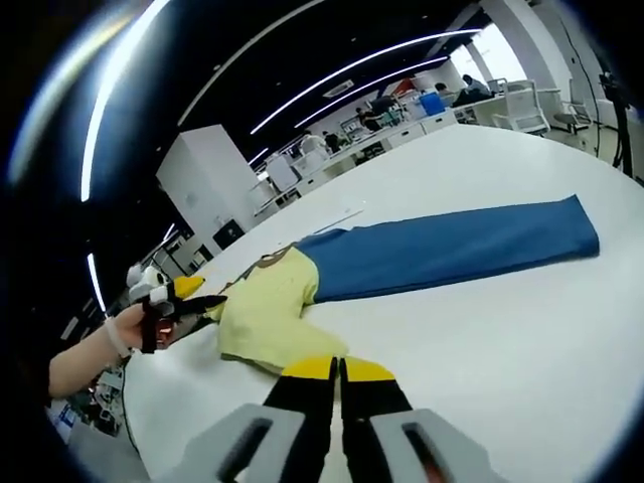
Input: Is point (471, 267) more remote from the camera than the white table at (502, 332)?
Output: yes
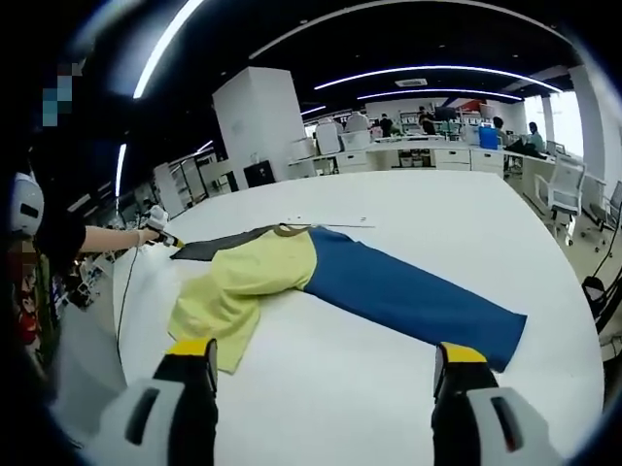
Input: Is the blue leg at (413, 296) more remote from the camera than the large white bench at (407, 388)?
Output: yes
